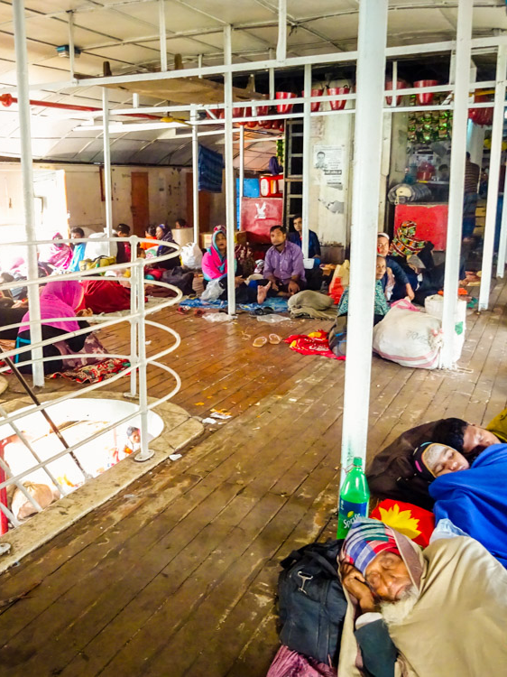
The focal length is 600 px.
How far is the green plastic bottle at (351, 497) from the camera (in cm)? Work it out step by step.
Edges: (353, 459), (348, 530)
Physical size ~ 33.6 cm
Apparent size = sqrt((353 - 348)**2 + (530 - 459)**2) = 71 px
Depth = focal length * physical size / apparent size = 600 * 33.6 / 71 = 283.9 cm
